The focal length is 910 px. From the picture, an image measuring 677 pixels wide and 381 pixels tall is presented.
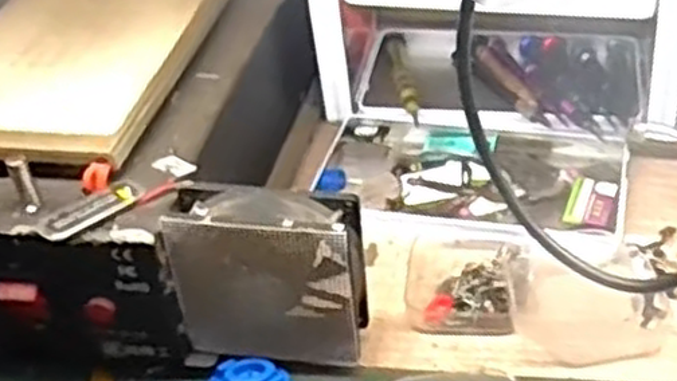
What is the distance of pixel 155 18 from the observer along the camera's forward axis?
0.514 meters

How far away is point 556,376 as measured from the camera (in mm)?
423

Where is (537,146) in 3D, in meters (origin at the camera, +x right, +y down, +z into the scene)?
(0.125, -0.028, 0.564)

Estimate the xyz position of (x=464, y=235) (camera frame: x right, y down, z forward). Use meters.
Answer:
(0.069, 0.025, 0.500)

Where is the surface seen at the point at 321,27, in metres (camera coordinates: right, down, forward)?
(-0.009, -0.098, 0.556)

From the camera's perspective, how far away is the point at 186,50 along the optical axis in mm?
495

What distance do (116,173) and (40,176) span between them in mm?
33

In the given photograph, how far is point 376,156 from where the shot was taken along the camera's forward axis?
56.8 centimetres

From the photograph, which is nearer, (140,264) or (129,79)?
(140,264)

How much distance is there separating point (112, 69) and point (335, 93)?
6.05 inches

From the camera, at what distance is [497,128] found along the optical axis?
22.08 inches

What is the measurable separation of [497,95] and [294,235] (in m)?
0.235

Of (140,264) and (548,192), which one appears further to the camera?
(548,192)

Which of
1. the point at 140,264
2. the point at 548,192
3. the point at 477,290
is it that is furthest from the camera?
the point at 548,192

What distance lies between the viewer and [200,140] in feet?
1.484

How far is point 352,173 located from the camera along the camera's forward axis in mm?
552

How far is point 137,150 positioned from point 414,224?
157 mm

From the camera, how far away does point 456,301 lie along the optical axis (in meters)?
0.456

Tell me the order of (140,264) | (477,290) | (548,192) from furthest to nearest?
(548,192) > (477,290) > (140,264)

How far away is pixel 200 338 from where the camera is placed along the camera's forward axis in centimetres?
44.3

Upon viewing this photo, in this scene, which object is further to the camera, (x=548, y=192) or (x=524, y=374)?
(x=548, y=192)

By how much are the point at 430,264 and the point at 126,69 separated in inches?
7.18

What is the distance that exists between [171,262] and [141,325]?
4.0cm
